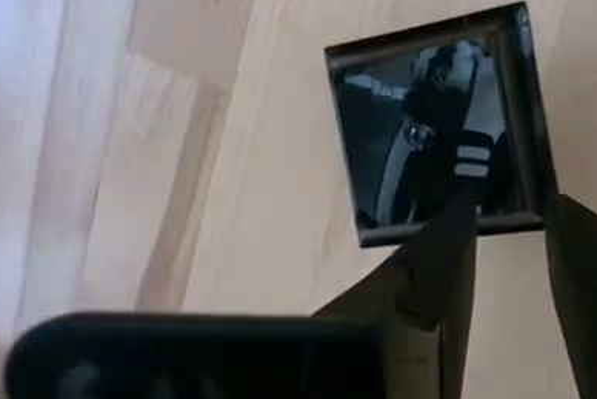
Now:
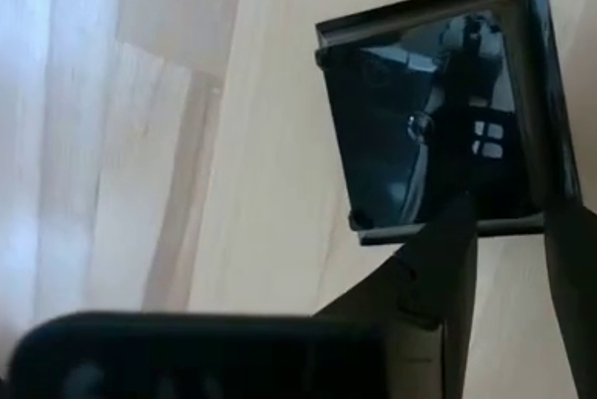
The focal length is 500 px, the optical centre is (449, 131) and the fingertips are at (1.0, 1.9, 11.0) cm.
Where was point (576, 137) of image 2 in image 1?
[554, 147]
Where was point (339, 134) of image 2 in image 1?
[346, 144]
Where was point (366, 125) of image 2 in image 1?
[373, 135]
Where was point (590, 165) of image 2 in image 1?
[566, 170]
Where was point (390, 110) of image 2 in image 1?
[394, 122]
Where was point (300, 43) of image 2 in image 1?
[307, 63]
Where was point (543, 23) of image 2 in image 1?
[526, 50]
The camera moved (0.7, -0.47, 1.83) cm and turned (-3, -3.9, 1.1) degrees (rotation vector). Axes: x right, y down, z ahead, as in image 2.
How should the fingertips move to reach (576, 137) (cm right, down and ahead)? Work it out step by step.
Match in image 1: (554, 147)
Lens distortion: small
Without the rotation = (554, 147) rotated by (3, 3.9, -1.1) degrees = (590, 118)
Parallax in y = 118 - 137 = -19 px
Pixels from centre = 118 - 131 = -13 px
Depth = (focal length × move down - pixels from centre × move ahead) / parallax = (500 × (-0.47) - (-13) × 1.83) / (-19) = (-235 - (-23.79)) / (-19) = -211.21 / (-19) = 11.1 cm
Right of the camera = (x - centre x) × depth / focal length = (576 - 449) × 11.1 / 500 = 2.8 cm
Down from the camera = (y - centre y) × depth / focal length = (137 - 131) × 11.1 / 500 = 0.1 cm
From the fingertips = (right, down, depth) - fingertips = (2.8, 0.1, 11.1) - (1.0, 1.9, 11.0) = (1.8, -1.8, 0.1) cm
Is that point where the fingertips would close? maybe
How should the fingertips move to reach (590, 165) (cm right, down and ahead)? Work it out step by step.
Match in image 1: (566, 170)
Lens distortion: small
Without the rotation = (566, 170) rotated by (3, 3.9, -1.1) degrees = (603, 142)
Parallax in y = 142 - 165 = -23 px
Pixels from centre = 142 - 131 = 11 px
Depth = (focal length × move down - pixels from centre × move ahead) / parallax = (500 × (-0.47) - 11 × 1.83) / (-23) = (-235 - 20.13) / (-23) = -255.13 / (-23) = 11.1 cm
Right of the camera = (x - centre x) × depth / focal length = (590 - 449) × 11.1 / 500 = 3.1 cm
Down from the camera = (y - centre y) × depth / focal length = (165 - 131) × 11.1 / 500 = 0.8 cm
From the fingertips = (right, down, depth) - fingertips = (3.1, 0.8, 11.1) - (1.0, 1.9, 11.0) = (2.1, -1.1, 0.1) cm
Is that point where the fingertips would close? maybe
